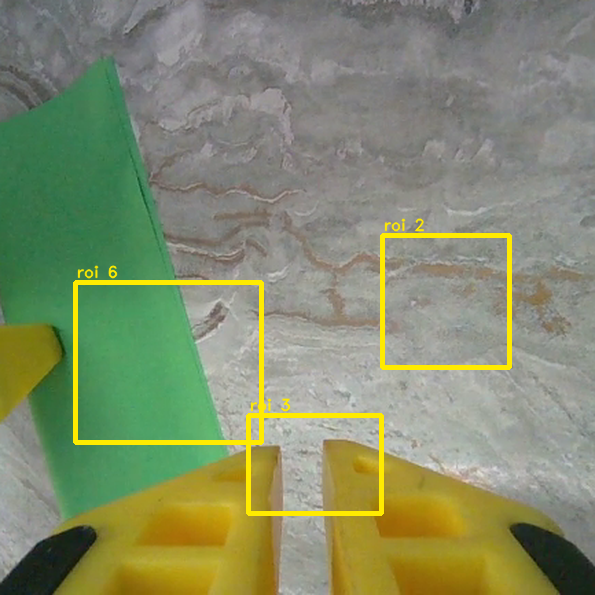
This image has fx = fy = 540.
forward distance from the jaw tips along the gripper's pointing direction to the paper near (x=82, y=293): 12.3 centimetres
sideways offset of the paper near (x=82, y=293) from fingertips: left 8.7 centimetres
